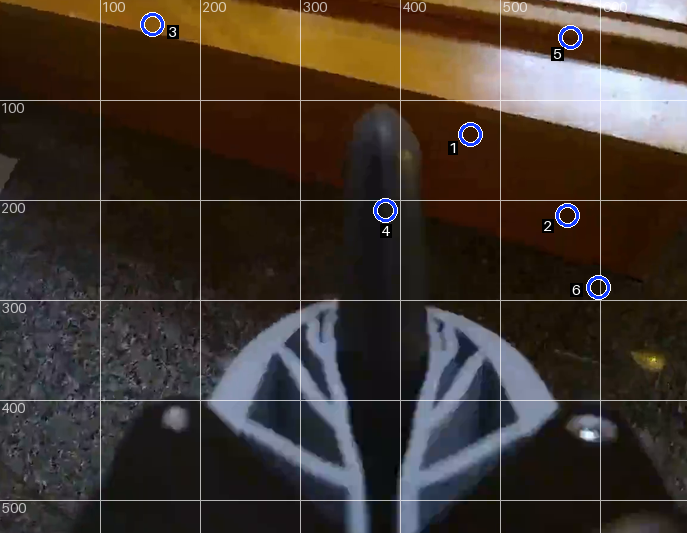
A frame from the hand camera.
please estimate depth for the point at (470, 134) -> 38.8 cm
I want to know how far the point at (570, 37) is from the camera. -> 34.4 cm
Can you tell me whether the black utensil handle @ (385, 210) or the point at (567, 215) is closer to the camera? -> the black utensil handle @ (385, 210)
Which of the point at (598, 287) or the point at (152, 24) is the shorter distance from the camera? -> the point at (152, 24)
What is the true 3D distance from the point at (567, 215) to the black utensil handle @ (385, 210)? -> 40.3 cm
